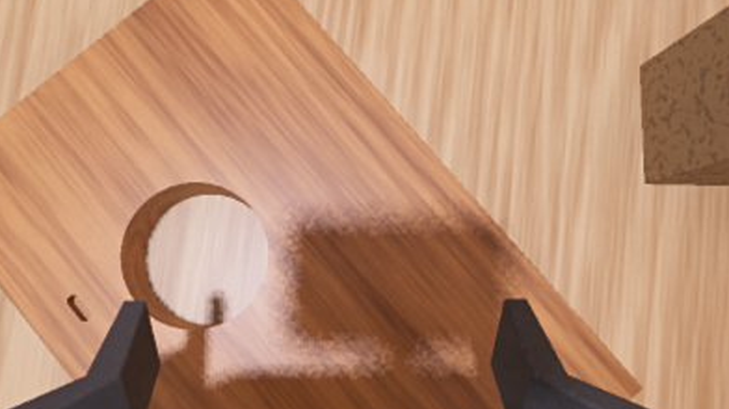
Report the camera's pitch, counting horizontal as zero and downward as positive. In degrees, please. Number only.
81
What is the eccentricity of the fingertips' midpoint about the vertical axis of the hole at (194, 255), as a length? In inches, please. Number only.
2.0
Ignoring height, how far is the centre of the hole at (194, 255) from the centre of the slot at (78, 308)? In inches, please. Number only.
1.7
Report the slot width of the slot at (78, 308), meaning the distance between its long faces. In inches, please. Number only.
0.2
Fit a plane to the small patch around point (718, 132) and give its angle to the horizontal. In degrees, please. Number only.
90
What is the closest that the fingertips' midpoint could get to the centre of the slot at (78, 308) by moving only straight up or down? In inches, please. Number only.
3.3
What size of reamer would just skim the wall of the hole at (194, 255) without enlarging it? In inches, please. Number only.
2.0
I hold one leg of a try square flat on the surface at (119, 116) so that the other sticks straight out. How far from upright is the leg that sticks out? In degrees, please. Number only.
0
